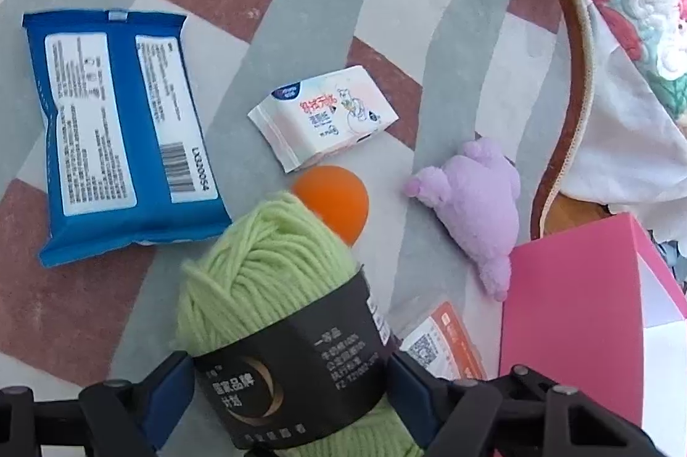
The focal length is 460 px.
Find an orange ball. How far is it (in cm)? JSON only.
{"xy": [330, 191], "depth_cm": 21.0}
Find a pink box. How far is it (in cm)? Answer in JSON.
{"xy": [597, 314], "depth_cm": 24.3}
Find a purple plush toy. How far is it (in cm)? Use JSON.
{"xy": [474, 191], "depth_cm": 27.2}
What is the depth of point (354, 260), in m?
0.15
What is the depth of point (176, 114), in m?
0.19
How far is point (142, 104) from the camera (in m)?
0.19
